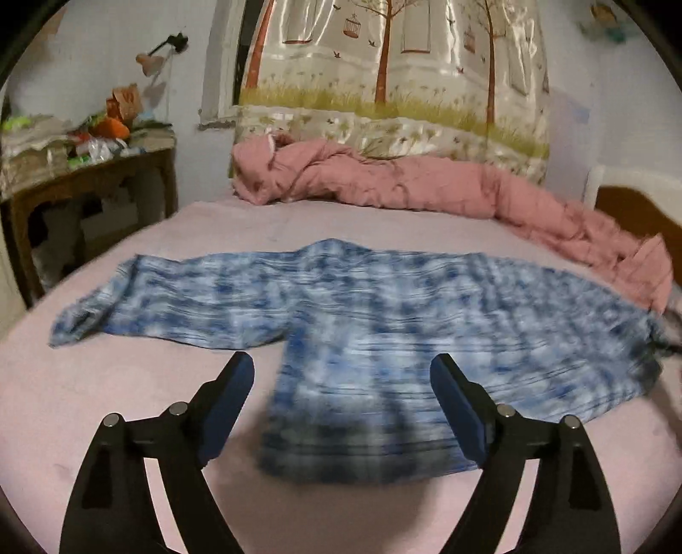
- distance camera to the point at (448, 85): 77.6 cm
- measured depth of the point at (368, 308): 31.7 cm
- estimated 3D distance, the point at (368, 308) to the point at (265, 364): 14.4 cm
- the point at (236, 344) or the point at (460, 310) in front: the point at (236, 344)
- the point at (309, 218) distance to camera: 64.4 cm
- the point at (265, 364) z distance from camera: 23.0 cm
